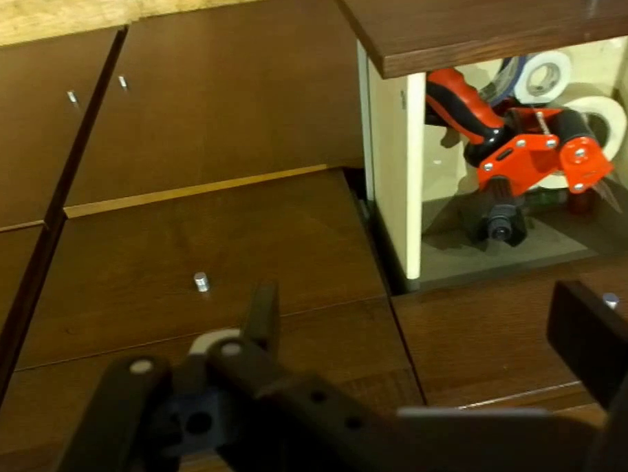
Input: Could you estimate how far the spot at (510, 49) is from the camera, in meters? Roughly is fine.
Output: 0.35 m
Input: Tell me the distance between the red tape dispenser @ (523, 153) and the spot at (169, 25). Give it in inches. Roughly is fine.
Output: 36 in
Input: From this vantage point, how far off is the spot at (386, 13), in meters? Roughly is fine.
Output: 0.39 m
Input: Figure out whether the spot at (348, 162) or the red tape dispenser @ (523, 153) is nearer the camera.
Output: The red tape dispenser @ (523, 153)
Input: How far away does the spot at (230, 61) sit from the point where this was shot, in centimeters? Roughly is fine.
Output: 93 cm
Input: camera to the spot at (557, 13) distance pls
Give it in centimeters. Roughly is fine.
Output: 36 cm
